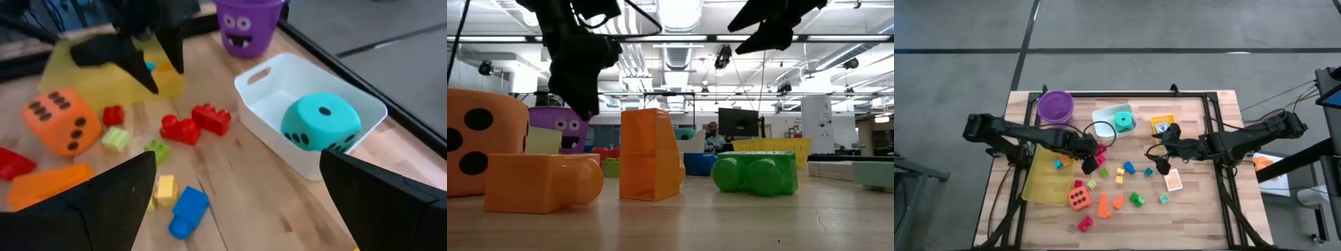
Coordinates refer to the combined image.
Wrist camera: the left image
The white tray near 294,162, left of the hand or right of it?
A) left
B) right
B) right
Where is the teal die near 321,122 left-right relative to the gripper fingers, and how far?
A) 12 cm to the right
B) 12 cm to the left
A) 12 cm to the right
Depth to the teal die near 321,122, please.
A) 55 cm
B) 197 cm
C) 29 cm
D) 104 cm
C) 29 cm
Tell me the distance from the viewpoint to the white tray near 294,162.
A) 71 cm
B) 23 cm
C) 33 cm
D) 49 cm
C) 33 cm
